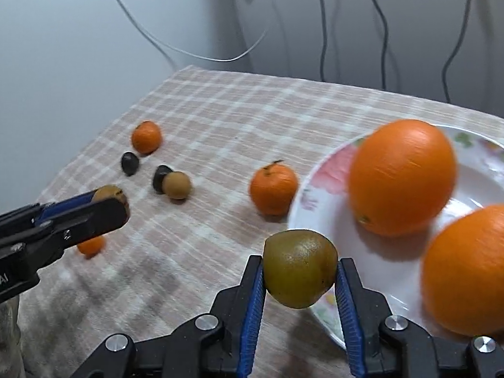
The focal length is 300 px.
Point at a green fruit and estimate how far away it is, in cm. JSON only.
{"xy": [298, 259], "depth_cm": 10.6}
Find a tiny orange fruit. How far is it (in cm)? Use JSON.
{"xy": [274, 184], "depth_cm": 20.6}
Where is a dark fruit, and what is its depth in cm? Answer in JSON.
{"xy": [131, 163], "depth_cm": 28.8}
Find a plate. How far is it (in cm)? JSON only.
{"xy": [493, 176], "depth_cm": 18.2}
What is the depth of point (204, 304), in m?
0.179
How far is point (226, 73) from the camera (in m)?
0.427
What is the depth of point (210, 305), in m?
0.179
